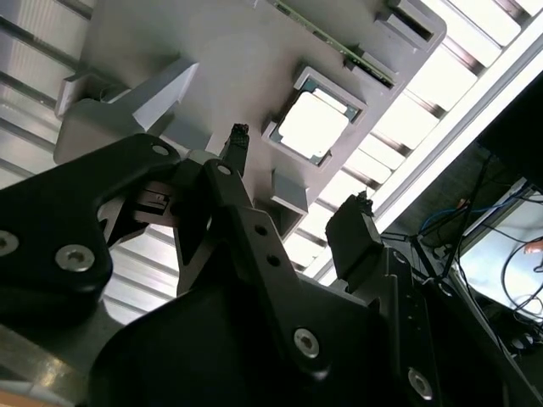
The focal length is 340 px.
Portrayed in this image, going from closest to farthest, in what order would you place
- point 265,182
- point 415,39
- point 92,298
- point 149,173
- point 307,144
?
point 92,298
point 149,173
point 415,39
point 307,144
point 265,182

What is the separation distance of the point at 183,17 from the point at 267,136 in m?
0.101

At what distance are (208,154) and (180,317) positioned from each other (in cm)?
7.0

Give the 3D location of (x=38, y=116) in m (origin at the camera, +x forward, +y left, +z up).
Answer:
(0.277, 0.192, 0.071)

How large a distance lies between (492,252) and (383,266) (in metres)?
1.439

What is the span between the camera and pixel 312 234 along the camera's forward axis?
0.338 meters

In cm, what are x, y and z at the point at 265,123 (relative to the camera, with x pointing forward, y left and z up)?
(27.0, 0.4, 6.3)

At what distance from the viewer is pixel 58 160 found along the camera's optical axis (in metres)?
0.135

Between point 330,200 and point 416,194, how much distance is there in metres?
0.079

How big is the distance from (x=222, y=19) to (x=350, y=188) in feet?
0.574

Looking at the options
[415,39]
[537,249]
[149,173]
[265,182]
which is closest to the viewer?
[149,173]

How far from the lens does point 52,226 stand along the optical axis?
65 mm

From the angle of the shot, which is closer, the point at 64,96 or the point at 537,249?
the point at 64,96

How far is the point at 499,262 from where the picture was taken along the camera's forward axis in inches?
51.75

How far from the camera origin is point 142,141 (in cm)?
10.4

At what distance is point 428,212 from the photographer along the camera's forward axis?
1356 mm

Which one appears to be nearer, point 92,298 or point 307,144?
point 92,298

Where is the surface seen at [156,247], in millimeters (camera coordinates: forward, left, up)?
(349, 117, -47)

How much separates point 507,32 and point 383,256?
0.227m

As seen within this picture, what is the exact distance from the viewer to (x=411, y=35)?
215 millimetres

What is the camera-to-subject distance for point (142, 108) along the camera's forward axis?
0.519 feet

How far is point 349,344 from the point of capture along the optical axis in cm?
7.5
